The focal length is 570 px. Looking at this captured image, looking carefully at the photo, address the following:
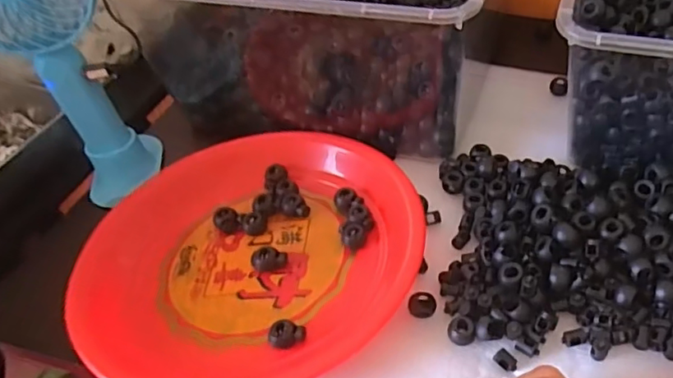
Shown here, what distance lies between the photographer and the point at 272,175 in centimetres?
46.5

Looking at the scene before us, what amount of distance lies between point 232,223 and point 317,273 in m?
0.081

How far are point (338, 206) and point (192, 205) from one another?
0.111m

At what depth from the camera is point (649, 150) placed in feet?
1.271

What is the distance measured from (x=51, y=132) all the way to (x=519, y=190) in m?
0.376

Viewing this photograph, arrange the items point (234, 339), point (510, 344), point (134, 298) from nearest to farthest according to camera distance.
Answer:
1. point (510, 344)
2. point (234, 339)
3. point (134, 298)

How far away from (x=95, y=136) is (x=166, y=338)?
185 millimetres

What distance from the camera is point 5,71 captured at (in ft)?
2.010

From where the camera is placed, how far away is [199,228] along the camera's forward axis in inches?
17.70

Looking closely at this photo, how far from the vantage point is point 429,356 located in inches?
13.42

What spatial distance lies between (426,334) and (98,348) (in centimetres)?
19.4

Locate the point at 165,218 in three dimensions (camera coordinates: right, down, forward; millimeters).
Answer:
(-122, 23, 449)

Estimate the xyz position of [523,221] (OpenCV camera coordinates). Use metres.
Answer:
(0.130, 0.022, 0.378)

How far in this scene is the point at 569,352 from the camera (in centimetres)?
33.0

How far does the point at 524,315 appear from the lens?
0.335 metres

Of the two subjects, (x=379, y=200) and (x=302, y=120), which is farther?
(x=302, y=120)

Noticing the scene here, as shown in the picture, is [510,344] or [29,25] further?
[29,25]

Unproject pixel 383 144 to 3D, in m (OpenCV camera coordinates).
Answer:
(0.040, -0.036, 0.461)

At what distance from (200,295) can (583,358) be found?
25.4cm

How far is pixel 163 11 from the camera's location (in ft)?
2.072

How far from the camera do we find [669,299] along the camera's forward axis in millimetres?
322

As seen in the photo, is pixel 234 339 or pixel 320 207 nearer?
pixel 234 339

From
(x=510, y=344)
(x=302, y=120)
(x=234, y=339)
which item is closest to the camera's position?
(x=510, y=344)
